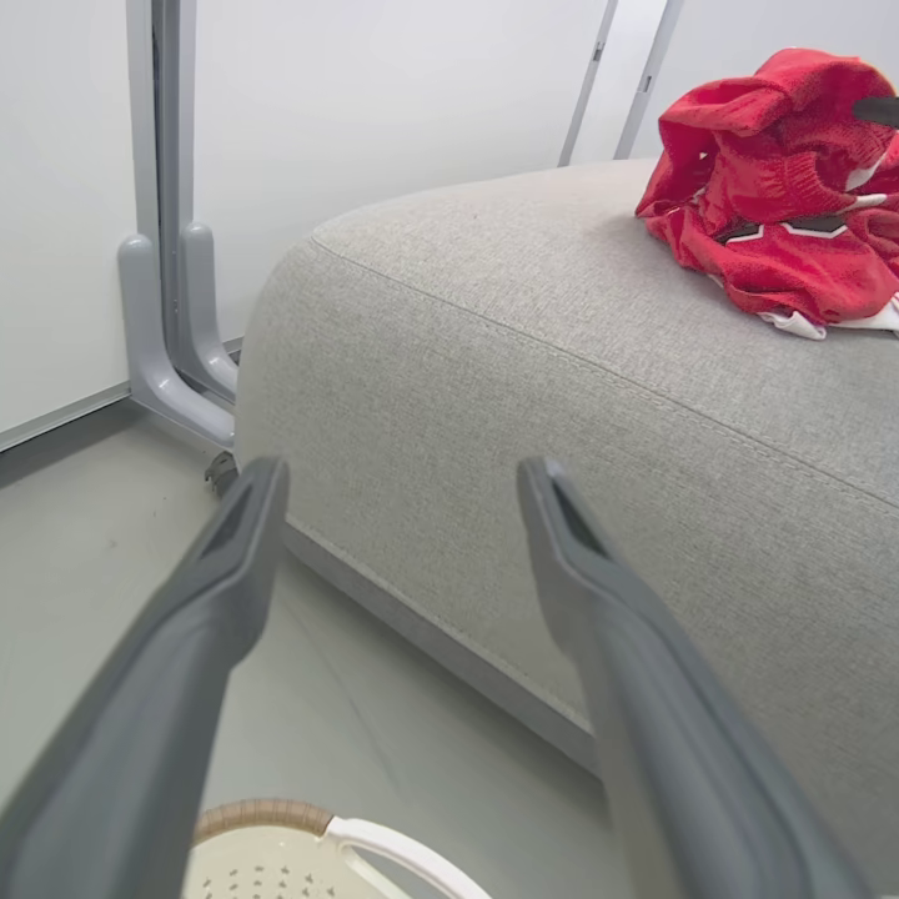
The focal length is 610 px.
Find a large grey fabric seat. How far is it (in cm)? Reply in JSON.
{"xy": [840, 485], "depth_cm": 28.3}
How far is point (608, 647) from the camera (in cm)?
6.4
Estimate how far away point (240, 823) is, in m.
0.29
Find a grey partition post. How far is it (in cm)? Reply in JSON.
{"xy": [169, 310], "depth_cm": 70.3}
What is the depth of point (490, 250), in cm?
40.3
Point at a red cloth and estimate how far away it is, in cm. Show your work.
Pixel: (757, 207)
Edges: (779, 312), (812, 50)
Size in pixels = sqrt((812 - 779)^2 + (312 - 50)^2) = 264 px
True size ≈ 14.8 cm
Depth = focal length * true size / size in pixels = 610 * 14.8 / 264 = 34.2 cm
